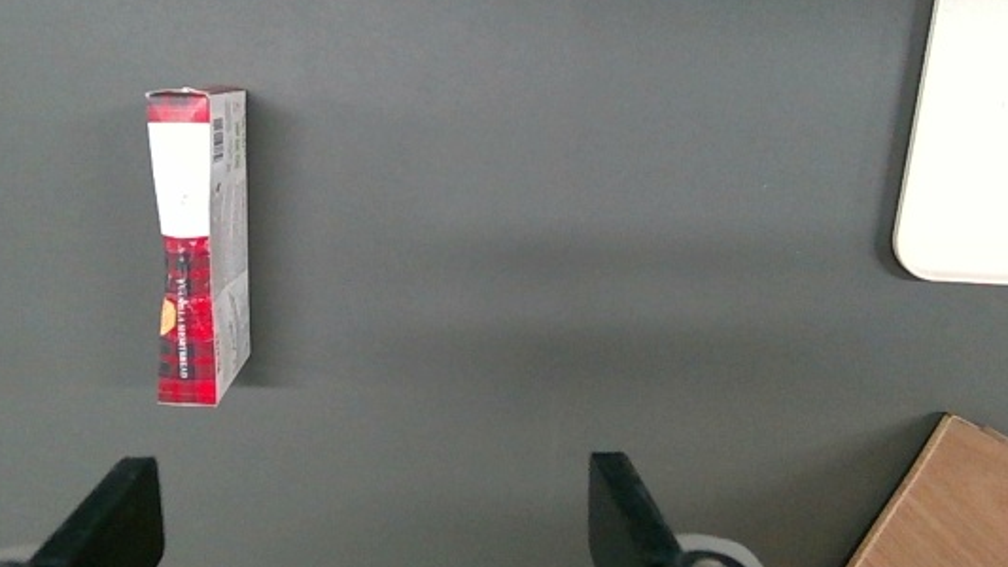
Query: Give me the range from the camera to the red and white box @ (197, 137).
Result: 430 millimetres
